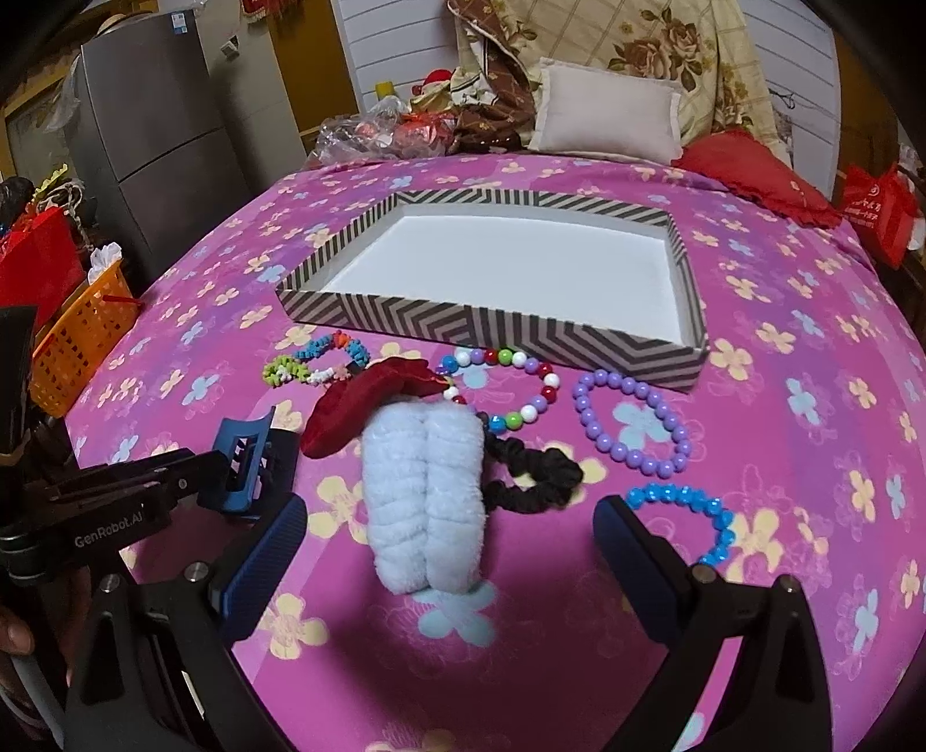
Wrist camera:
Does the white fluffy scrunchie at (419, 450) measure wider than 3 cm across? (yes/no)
Yes.

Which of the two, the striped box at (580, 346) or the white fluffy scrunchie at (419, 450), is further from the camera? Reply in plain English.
The striped box, it's more distant.

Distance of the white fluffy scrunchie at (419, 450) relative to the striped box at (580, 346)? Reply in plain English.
roughly 11.9 cm

